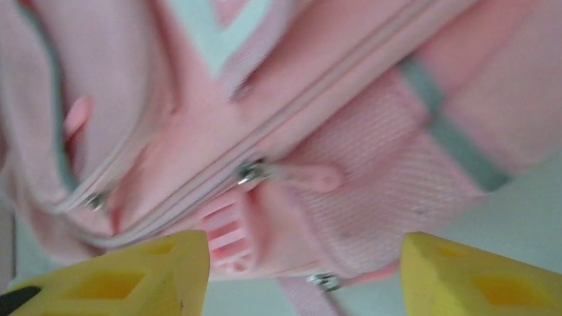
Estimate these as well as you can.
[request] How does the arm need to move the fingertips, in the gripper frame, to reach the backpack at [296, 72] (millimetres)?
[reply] 3 to the left / 23 up / 64 forward
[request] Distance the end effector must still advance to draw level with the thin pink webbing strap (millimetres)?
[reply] 69
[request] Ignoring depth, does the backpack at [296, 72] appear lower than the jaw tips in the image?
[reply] no
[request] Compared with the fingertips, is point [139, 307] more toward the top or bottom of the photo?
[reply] bottom
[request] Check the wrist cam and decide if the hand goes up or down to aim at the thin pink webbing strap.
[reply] down
